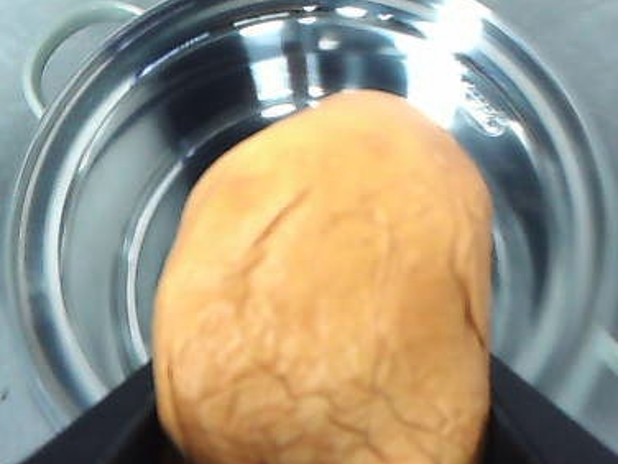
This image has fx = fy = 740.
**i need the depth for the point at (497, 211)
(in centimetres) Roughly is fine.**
35

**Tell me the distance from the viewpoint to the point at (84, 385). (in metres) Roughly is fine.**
0.29

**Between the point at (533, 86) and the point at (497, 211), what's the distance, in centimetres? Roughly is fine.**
7

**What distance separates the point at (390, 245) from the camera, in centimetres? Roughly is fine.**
10

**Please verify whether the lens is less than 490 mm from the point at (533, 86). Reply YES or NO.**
YES.

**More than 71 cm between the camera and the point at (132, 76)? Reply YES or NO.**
NO.

